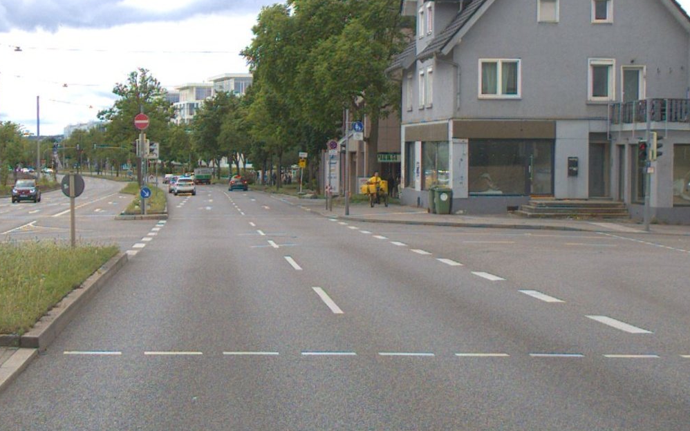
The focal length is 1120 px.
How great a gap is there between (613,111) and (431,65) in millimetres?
7911

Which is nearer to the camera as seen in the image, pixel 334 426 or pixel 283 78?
pixel 334 426

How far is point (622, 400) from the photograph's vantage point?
818 cm

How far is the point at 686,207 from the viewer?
41281 mm

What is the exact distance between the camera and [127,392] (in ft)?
25.9

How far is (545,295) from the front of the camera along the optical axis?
1561 cm

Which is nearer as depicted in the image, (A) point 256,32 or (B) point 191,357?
(B) point 191,357

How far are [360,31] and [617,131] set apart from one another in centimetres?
1848

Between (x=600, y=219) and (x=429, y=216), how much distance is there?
250 inches

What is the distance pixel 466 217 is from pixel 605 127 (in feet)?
25.1

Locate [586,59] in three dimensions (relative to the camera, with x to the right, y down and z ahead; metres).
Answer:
(9.48, -5.89, 44.86)

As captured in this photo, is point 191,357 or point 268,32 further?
point 268,32

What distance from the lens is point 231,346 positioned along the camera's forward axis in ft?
34.0

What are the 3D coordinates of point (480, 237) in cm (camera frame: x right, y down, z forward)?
(370, 56, 3119)

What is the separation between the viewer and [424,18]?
49.6m

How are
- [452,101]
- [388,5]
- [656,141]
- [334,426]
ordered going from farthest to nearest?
[388,5] > [452,101] > [656,141] > [334,426]

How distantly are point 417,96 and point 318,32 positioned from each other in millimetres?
10934

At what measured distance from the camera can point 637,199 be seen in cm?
4347

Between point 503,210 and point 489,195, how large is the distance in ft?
2.64

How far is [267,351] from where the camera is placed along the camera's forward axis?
9967mm

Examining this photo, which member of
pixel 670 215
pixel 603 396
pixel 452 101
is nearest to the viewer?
pixel 603 396

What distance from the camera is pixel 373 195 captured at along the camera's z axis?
54.2 meters

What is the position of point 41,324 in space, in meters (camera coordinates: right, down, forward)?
(-2.83, 0.97, 10.26)
